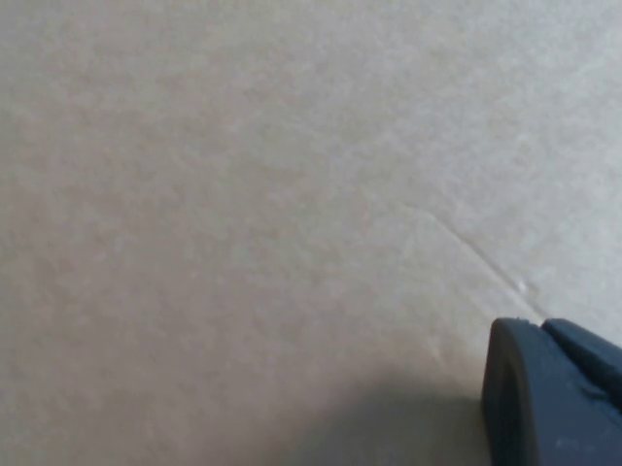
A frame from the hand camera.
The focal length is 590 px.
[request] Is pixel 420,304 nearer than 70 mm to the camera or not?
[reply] no
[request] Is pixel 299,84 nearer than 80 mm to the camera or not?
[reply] no
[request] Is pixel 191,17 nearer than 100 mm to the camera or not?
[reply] no
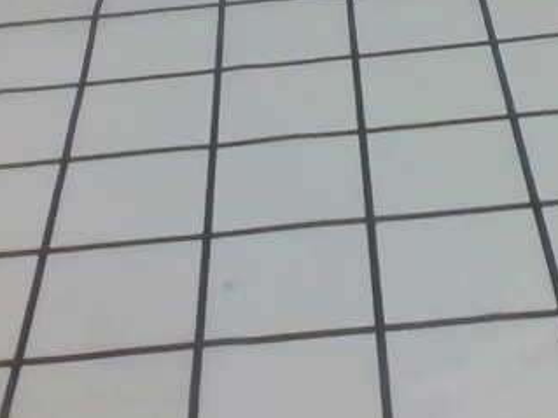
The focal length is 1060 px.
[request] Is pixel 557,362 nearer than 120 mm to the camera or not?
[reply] no
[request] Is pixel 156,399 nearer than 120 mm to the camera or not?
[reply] no
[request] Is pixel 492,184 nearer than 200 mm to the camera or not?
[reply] no
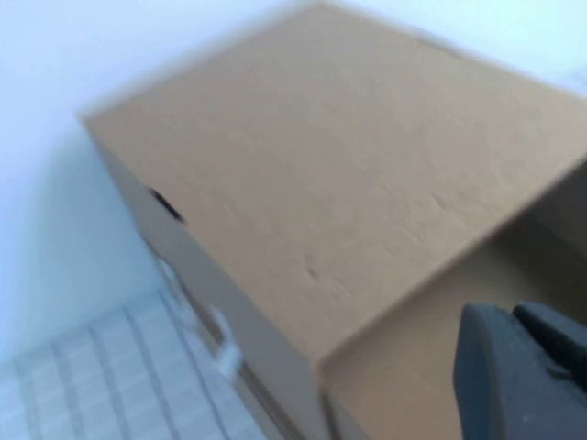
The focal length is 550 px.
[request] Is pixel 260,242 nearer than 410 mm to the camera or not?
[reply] yes
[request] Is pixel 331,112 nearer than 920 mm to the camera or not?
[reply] yes
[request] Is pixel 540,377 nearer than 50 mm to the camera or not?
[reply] no
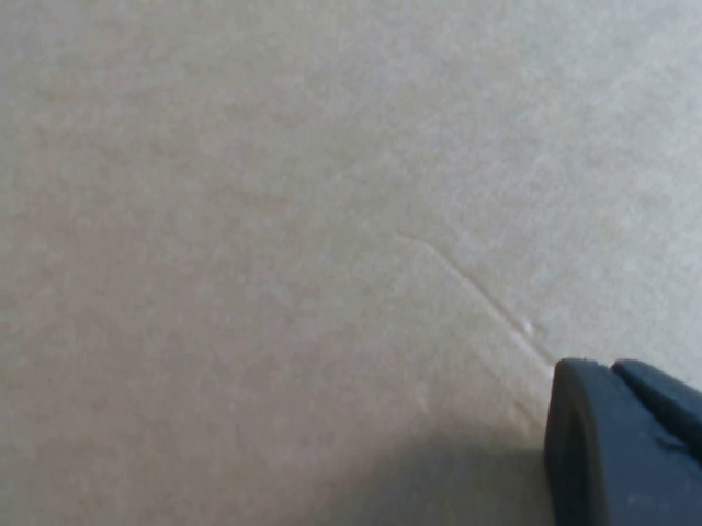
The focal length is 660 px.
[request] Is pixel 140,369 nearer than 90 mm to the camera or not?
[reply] no
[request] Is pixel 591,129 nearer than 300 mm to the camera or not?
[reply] yes
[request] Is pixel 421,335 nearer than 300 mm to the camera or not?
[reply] yes
